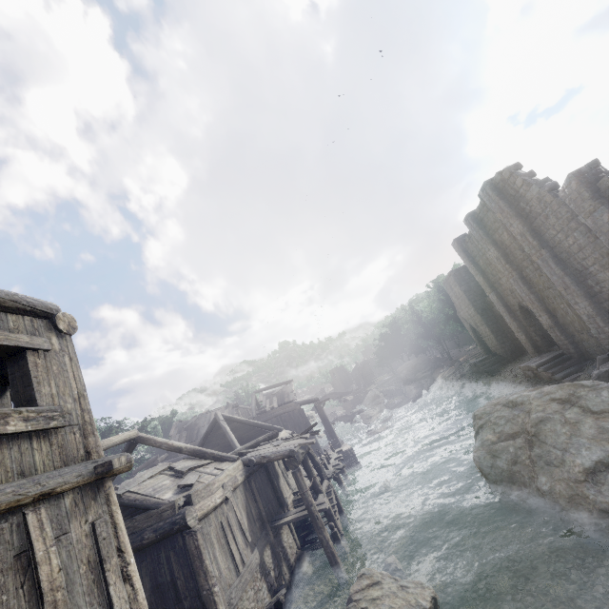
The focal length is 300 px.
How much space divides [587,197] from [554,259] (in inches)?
197

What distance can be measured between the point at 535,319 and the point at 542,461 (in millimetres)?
17498

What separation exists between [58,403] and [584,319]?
79.0 feet

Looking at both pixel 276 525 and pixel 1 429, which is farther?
pixel 276 525

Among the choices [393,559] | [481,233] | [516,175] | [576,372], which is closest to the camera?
[393,559]

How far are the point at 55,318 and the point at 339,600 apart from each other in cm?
1330

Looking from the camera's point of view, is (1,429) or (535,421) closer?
(1,429)

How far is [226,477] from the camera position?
12039 mm

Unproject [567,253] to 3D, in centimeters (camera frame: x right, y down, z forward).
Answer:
(1476, -286, 1708)

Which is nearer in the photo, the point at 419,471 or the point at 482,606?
the point at 482,606

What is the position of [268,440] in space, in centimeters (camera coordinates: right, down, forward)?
(-209, 794, 1783)

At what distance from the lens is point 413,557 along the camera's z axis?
11.8 meters

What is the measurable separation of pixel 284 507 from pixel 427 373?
44303 millimetres

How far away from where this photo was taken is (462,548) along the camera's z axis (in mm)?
11055

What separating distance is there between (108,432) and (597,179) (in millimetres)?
46290

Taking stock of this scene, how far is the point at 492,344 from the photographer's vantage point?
3291cm

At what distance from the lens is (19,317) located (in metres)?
4.75

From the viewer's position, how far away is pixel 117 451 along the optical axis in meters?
34.4

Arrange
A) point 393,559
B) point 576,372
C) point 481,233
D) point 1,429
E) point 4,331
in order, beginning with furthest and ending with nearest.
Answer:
point 481,233 > point 576,372 > point 393,559 > point 4,331 > point 1,429

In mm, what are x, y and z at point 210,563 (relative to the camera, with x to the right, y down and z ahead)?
(-2616, 7238, 8500)

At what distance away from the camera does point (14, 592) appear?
10.2ft

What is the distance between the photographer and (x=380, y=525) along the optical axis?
49.4ft

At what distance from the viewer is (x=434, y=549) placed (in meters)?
11.7
